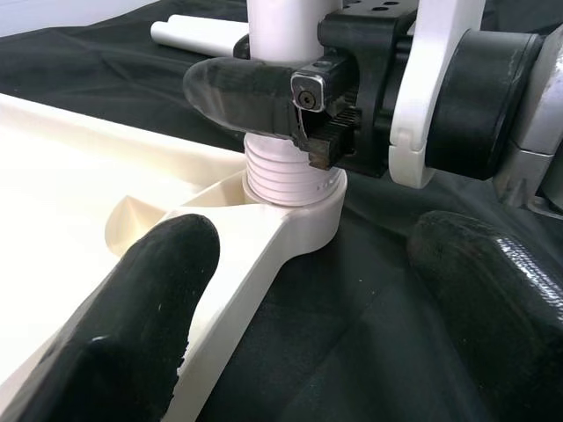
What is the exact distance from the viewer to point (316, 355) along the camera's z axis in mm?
158

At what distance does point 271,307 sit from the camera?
6.95 inches

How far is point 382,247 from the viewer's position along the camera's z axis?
0.207 metres

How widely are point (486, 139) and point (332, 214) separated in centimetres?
9.6

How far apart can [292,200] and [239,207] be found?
0.027 meters

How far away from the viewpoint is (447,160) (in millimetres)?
112

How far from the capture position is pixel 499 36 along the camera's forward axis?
4.08 inches

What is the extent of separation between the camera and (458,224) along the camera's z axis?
8.3 cm

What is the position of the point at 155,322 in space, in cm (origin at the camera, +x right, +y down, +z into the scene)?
(-2.3, 2.0, 6.3)

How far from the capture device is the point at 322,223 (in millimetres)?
188

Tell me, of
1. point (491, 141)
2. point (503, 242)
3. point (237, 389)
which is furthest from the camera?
point (237, 389)

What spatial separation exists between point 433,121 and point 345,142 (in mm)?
29

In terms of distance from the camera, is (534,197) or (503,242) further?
(534,197)

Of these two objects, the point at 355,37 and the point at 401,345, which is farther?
the point at 401,345

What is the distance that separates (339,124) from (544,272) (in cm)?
7.5

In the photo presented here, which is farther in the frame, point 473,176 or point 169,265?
point 473,176

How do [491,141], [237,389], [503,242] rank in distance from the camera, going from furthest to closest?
[237,389] → [491,141] → [503,242]

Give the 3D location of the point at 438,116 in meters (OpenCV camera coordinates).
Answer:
(0.046, -0.028, 0.106)

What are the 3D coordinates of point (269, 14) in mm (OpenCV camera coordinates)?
(-5, -67, 122)

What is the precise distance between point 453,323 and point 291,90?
0.258ft

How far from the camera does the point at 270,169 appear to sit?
0.164 m

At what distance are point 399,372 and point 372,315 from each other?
1.13 inches

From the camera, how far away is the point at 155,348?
0.207 ft
